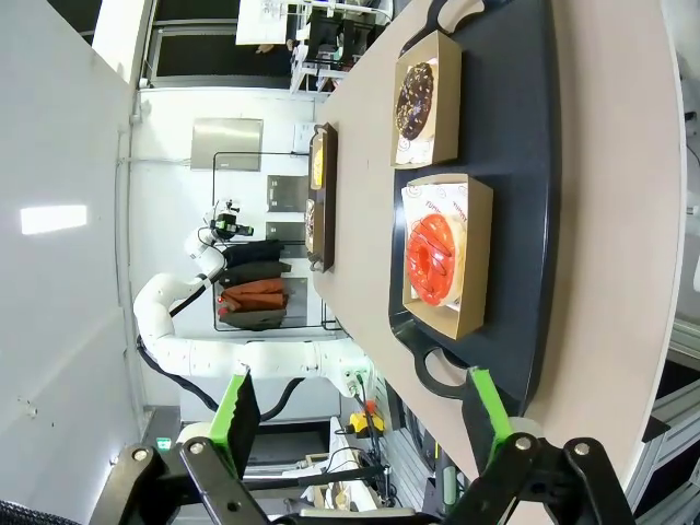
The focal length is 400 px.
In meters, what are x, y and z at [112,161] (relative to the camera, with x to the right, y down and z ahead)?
(-2.266, -1.041, 3.198)

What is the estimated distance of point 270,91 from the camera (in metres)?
4.09

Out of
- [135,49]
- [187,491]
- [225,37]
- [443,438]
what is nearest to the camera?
[187,491]

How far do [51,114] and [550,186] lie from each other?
117.91 inches

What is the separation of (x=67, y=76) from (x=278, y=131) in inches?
95.55

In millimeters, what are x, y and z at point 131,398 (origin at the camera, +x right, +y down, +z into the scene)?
(-2371, 1380, 3694)

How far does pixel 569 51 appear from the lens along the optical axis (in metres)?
0.23

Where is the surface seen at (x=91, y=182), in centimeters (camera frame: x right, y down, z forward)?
(-219.7, -75.3, 280.3)

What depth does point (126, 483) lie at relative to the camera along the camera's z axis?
0.283 feet

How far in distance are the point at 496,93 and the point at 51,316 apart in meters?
3.00

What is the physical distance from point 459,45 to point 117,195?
154.03 inches

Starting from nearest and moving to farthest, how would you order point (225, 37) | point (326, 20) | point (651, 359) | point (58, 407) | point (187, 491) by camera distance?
point (187, 491) → point (651, 359) → point (58, 407) → point (326, 20) → point (225, 37)

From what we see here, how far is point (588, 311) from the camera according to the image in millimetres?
238

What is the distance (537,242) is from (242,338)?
14.223 ft

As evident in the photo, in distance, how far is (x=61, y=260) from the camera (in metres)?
2.39

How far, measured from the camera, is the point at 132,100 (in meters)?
3.48

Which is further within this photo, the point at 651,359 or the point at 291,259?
the point at 291,259

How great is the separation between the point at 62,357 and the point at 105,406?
908 mm

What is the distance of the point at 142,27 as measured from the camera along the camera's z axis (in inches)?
128.30

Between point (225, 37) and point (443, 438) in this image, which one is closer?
point (443, 438)

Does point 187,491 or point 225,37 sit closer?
point 187,491

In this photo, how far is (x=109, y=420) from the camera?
3078 millimetres

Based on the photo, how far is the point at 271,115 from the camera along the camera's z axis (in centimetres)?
413.0
